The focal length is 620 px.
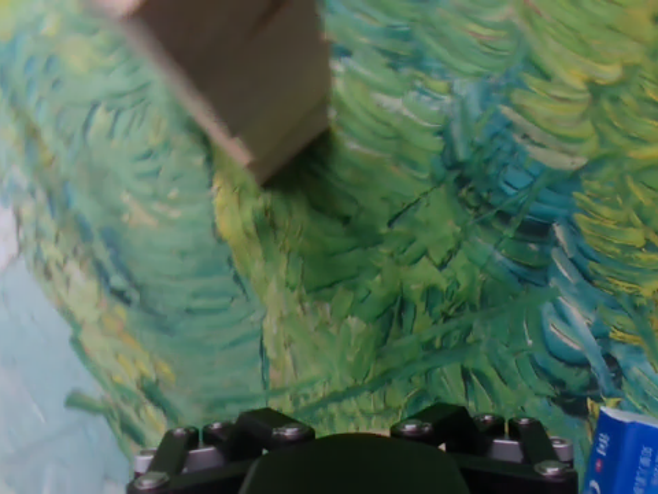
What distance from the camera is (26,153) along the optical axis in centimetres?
37.0

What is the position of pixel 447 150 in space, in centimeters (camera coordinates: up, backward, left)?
(5.8, -36.5, -7.1)

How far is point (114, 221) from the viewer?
36.4cm

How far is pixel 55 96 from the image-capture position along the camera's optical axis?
0.37m

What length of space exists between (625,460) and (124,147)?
0.32 m

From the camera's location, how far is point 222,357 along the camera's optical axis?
0.36m

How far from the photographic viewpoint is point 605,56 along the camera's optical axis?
36.8 centimetres

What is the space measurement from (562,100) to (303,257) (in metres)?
0.18

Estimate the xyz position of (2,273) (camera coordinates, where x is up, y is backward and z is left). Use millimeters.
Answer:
(-15, -363, 184)

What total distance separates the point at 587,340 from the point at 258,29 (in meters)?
0.26

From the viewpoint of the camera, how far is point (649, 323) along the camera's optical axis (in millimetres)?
352

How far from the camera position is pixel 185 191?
366 mm

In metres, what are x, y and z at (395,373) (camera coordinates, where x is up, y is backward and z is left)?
(-0.072, -0.352, -0.038)

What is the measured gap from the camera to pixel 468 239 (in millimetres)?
360

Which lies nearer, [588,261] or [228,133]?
[228,133]

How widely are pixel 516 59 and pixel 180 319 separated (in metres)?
0.25

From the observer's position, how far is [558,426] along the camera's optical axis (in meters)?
0.35

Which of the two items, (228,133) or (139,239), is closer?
(228,133)

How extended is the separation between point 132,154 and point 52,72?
0.224 ft

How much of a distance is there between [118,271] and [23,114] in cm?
10.8
